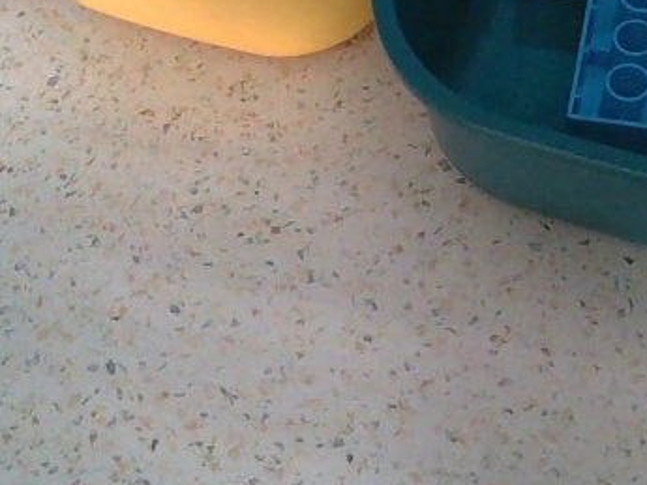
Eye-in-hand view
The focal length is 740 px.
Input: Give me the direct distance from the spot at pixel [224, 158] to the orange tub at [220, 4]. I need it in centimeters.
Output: 5.3
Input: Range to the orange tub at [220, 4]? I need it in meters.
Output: 0.225
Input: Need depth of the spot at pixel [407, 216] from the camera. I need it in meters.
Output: 0.233
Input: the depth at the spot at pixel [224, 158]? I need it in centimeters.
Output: 25.7
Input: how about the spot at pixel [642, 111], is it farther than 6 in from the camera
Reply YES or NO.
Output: YES.
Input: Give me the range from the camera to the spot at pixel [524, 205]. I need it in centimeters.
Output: 21.1
